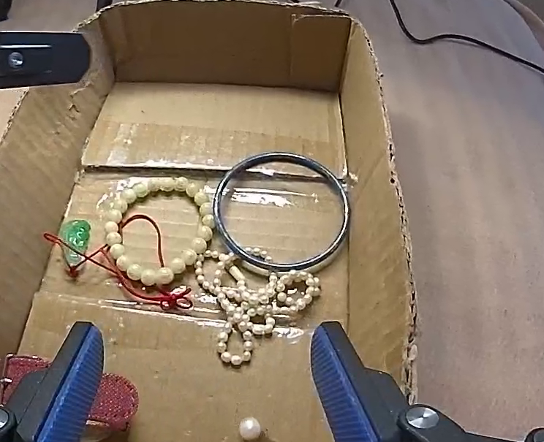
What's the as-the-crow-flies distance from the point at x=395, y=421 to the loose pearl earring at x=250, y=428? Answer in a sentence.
The 3D distance between the point at x=395, y=421 and the loose pearl earring at x=250, y=428 comes to 11.1 centimetres.
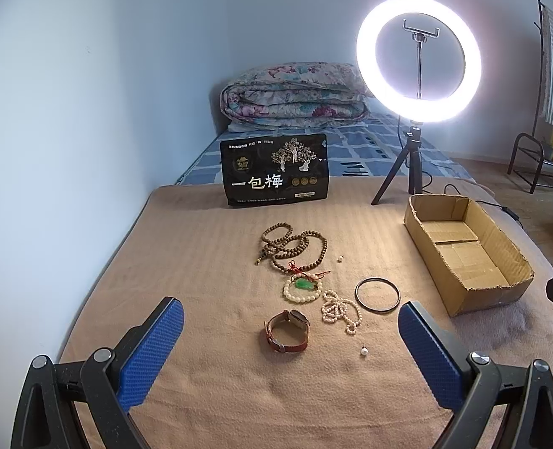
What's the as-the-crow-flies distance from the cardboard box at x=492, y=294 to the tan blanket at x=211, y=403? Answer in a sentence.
The 3D distance between the cardboard box at x=492, y=294 and the tan blanket at x=211, y=403 comes to 39.3 centimetres.
